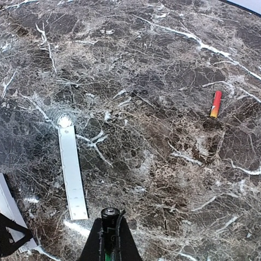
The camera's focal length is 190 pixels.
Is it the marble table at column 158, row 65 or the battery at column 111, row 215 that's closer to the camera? the battery
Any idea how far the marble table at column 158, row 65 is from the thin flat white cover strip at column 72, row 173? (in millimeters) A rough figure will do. roughly 220 mm
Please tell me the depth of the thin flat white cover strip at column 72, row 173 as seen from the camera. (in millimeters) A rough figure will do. roughly 281 mm
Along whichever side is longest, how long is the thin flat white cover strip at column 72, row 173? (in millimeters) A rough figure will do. roughly 148 mm
